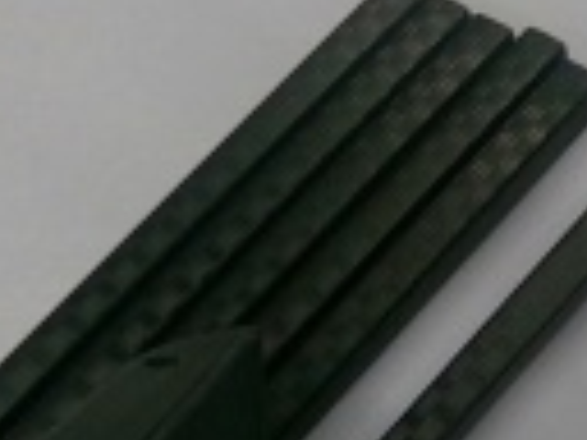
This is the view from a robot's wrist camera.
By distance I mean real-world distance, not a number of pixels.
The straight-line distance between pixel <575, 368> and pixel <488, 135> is 3 cm.
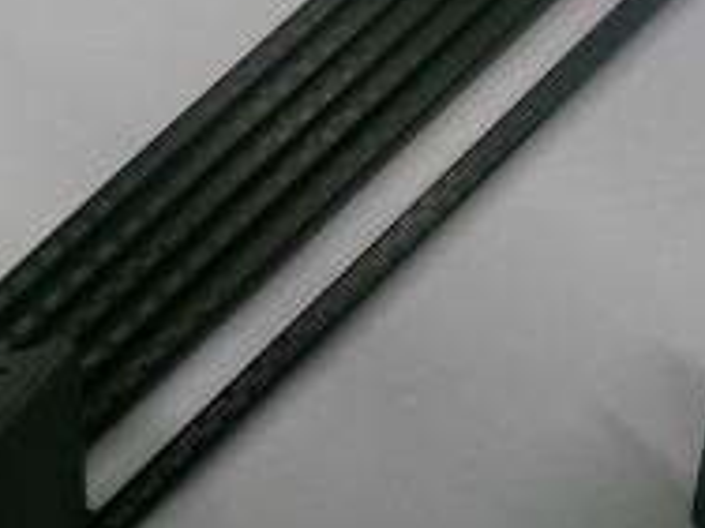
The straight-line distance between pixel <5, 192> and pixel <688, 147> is 10 cm.
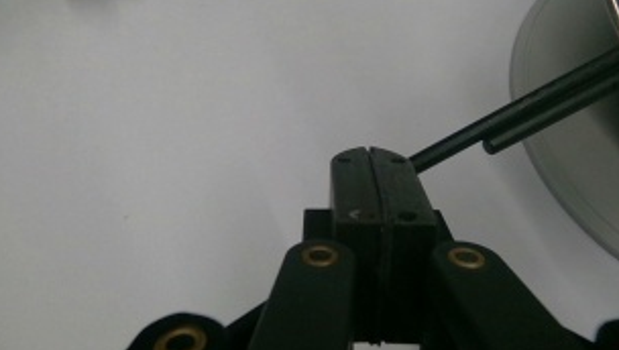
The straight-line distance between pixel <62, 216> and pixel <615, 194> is 20 cm.
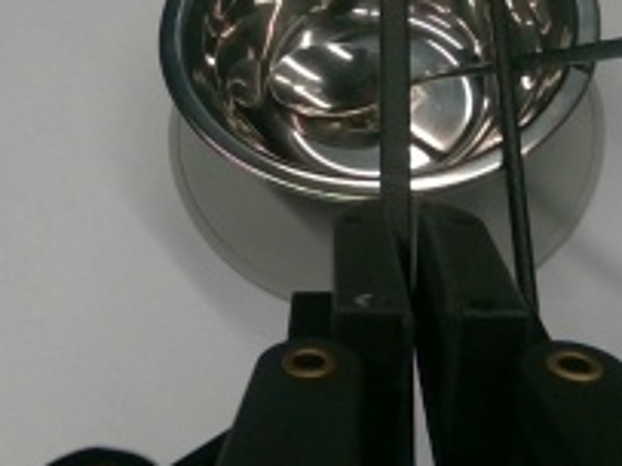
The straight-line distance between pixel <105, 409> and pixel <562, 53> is 18 cm.
